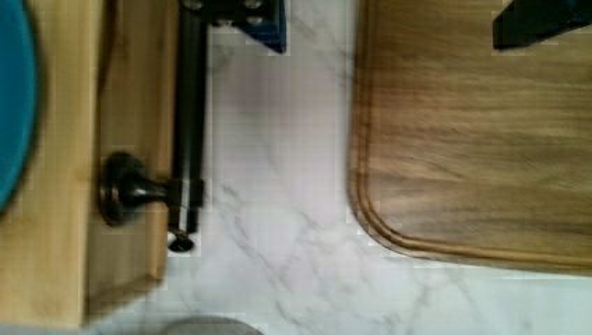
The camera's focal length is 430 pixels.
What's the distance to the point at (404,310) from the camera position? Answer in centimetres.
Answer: 36.2 cm
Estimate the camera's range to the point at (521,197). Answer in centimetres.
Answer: 34.4 cm
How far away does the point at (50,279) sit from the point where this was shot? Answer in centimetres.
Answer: 25.4 cm
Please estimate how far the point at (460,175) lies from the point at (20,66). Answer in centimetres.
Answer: 31.2 cm
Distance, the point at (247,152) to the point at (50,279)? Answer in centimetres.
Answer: 18.0 cm
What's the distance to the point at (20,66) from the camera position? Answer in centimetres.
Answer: 24.2 cm
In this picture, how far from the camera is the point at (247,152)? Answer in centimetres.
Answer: 38.2 cm
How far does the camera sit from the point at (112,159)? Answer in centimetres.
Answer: 28.5 cm
